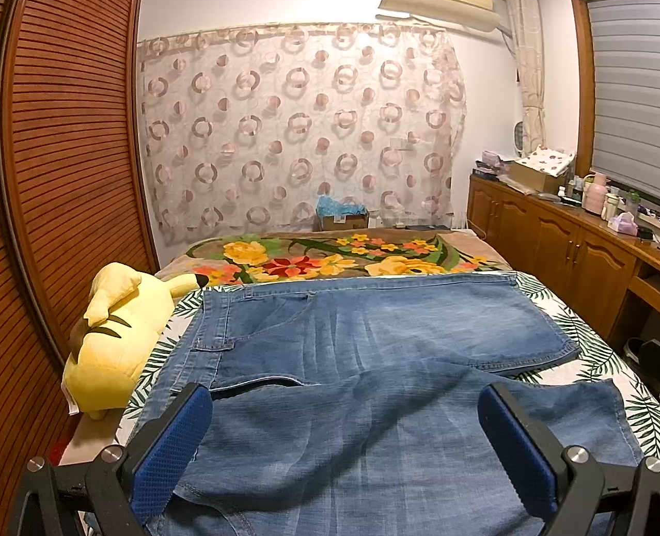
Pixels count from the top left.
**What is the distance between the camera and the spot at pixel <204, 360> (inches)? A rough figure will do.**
13

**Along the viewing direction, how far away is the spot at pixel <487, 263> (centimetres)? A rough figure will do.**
122

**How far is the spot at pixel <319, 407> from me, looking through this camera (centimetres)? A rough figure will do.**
25

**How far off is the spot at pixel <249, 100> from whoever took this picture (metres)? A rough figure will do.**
1.76

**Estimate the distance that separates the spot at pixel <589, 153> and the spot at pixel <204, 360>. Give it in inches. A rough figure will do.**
86

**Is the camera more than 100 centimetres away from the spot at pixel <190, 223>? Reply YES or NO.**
YES

